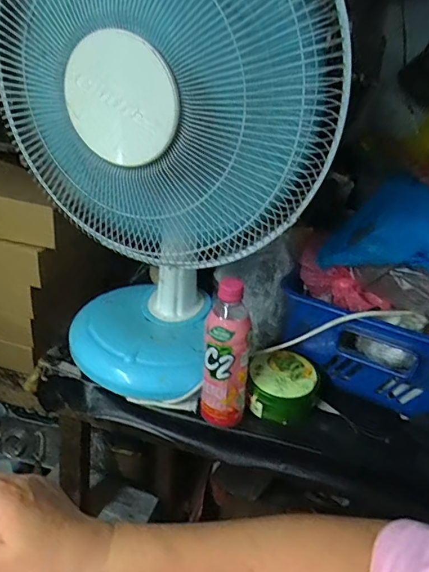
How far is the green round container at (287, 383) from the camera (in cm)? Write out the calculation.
Opposite edges: (283, 350), (283, 425)
Actual size ≈ 11.0 cm
Apparent size = 425 − 350 = 75 px
Focal length ≈ 430 px
Depth = focal length × actual size / apparent size = 430 × 11.0 / 75 = 63.1 cm
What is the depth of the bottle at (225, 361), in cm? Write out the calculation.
Opposite edges: (231, 277), (221, 427)
Actual size ≈ 19.7 cm
Apparent size = √((231 − 221)² + (427 − 277)²) = 150 px
Depth = focal length × actual size / apparent size = 430 × 19.7 / 150 = 56.5 cm
